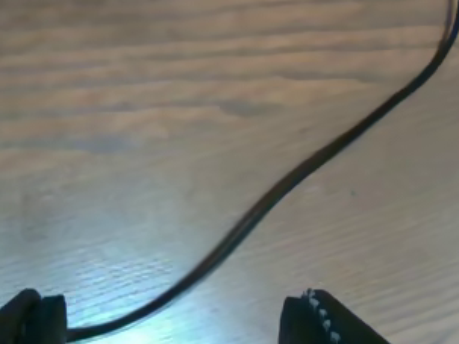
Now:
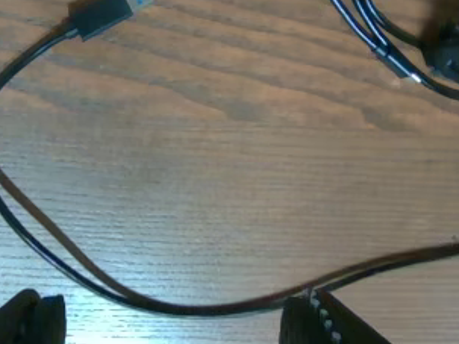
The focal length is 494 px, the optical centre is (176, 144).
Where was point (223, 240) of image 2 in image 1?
[127, 269]
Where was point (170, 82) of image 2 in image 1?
[22, 140]
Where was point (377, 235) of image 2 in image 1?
[278, 215]
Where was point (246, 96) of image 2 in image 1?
[101, 129]
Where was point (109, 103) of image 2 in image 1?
out of view
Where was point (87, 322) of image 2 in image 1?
out of view
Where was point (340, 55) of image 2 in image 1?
[179, 62]
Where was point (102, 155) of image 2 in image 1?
out of view
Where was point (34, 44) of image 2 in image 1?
out of view
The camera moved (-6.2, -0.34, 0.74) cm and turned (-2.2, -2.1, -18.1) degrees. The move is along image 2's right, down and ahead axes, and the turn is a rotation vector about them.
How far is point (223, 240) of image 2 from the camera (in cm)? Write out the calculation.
Match in image 1: (127, 269)
Lens distortion: small
Without the rotation = (127, 269) rotated by (2.2, 2.1, 18.1) degrees = (112, 231)
Disparity in x = 112 − 223 = -111 px
Pixels from centre = 112 − 176 = -64 px
Depth = (focal length × move right − pixels from centre × move ahead) / disparity = (494 × (-6.2) − (-64) × 0.74) / (-111) = (-3062.8 − (-47.36)) / (-111) = -3015.44 / (-111) = 27.2 cm
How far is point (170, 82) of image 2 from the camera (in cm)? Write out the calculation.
Match in image 1: (22, 140)
Lens distortion: small
Without the rotation = (22, 140) rotated by (2.2, 2.1, 18.1) degrees = (53, 77)
Disparity in x = 53 − 170 = -117 px
Pixels from centre = 53 − 176 = -123 px
Depth = (focal length × move right − pixels from centre × move ahead) / disparity = (494 × (-6.2) − (-123) × 0.74) / (-117) = (-3062.8 − (-91.02)) / (-117) = -2971.78 / (-117) = 25.4 cm
